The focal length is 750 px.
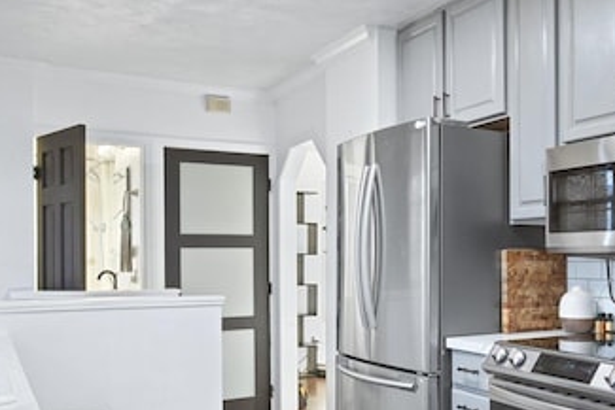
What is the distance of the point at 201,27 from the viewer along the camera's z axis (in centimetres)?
423

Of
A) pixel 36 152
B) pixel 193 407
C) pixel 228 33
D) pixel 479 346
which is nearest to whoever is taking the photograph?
pixel 479 346

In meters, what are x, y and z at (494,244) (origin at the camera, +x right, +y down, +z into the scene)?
(0.82, 0.17, 3.20)

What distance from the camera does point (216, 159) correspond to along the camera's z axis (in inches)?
224

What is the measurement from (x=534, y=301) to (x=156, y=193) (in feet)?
10.2

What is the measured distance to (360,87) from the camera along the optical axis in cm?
426

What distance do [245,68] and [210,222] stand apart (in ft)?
3.91

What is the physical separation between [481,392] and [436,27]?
6.12ft

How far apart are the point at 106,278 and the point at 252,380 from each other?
185 cm

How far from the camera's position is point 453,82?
3.60 m

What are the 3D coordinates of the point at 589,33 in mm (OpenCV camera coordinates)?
(1068, -654, 2766)

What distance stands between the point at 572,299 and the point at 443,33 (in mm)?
1488

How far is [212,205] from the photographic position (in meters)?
5.67

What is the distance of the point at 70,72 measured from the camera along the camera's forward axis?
17.4ft

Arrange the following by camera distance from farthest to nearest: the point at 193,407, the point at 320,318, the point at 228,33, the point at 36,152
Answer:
the point at 320,318 > the point at 36,152 > the point at 228,33 > the point at 193,407

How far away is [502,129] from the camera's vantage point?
11.4ft

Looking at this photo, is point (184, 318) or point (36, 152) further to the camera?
point (36, 152)

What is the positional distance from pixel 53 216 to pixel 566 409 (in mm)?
3603

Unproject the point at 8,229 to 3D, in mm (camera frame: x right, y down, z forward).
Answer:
(-1864, 165, 4999)

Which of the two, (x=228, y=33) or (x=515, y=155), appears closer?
(x=515, y=155)

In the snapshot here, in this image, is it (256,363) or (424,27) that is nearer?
(424,27)

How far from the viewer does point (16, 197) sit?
198 inches

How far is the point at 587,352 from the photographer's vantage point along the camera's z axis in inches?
96.7
